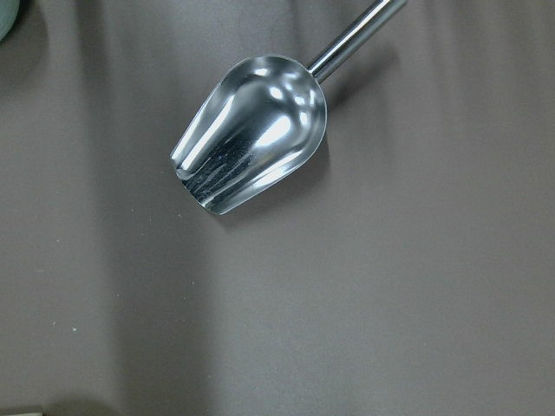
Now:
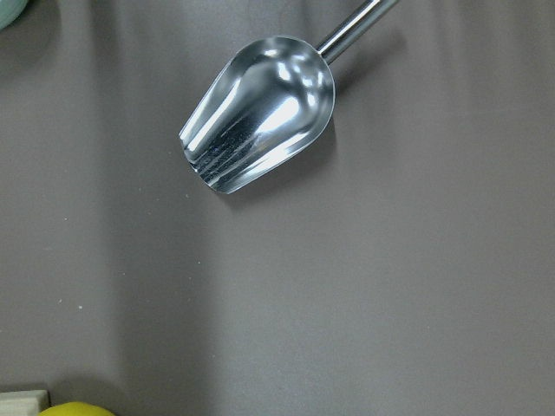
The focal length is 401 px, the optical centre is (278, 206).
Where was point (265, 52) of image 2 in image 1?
[256, 71]
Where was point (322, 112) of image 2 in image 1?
[314, 130]
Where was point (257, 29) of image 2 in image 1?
[248, 46]
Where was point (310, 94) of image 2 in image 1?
[302, 112]
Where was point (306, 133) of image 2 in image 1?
[299, 152]
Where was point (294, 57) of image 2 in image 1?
[285, 75]
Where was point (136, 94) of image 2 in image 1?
[127, 113]
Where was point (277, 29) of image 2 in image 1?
[268, 45]
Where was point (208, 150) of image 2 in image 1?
[200, 169]
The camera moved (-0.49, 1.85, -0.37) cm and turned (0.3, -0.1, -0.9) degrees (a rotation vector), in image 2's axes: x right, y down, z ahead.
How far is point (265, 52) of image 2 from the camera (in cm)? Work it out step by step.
Match in image 1: (256, 71)
Lens distortion: small
Corrected for the turn = (256, 71) rotated by (-0.3, 0.1, 0.9) degrees = (259, 73)
Disparity in y = 73 - 52 = 21 px
Pixels from centre = 73 - 206 = -133 px
Depth = (focal length * move down - pixels from centre * move ahead) / disparity = (401 * 1.85 - (-133) * (-0.37)) / 21 = (741.85 - 49.21) / 21 = 692.64 / 21 = 33.0 cm
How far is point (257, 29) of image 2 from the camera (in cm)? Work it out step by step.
Match in image 1: (248, 46)
Lens distortion: small
Corrected for the turn = (248, 46) rotated by (-0.3, 0.1, 0.9) degrees = (251, 48)
Disparity in y = 48 - 29 = 19 px
Pixels from centre = 48 - 206 = -158 px
Depth = (focal length * move down - pixels from centre * move ahead) / disparity = (401 * 1.85 - (-158) * (-0.37)) / 19 = (741.85 - 58.46) / 19 = 683.39 / 19 = 36.0 cm
